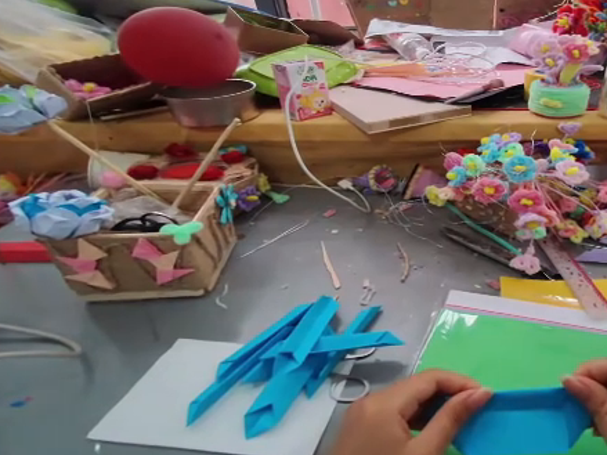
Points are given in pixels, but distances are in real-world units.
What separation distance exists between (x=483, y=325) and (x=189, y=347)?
22.9cm

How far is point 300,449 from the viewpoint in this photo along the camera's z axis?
0.322 metres

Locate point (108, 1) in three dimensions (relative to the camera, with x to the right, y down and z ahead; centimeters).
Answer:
(-33.6, -54.1, 88.2)

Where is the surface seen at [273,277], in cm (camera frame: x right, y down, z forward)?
(-2.2, 6.2, 47.8)

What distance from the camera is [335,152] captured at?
566mm

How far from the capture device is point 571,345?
31.1cm

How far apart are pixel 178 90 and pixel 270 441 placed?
0.483 m

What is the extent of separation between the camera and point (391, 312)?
0.403 metres

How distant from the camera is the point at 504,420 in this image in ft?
0.818

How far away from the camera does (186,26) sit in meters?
0.498

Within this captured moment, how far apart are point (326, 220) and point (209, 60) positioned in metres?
0.276

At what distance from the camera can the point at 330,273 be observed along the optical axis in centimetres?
46.8

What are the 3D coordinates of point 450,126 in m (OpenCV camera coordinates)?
(0.155, -0.146, 0.459)

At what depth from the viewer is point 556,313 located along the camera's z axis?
346mm

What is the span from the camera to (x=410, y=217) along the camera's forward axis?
527 mm
